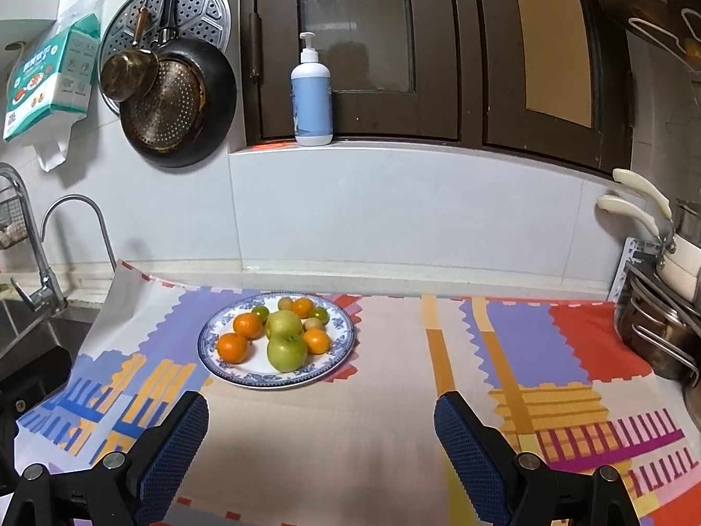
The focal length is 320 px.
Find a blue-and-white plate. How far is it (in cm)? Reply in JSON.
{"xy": [254, 373], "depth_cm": 37.4}
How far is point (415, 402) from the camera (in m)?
0.334
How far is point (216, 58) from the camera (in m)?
0.347
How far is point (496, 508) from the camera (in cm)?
6.0
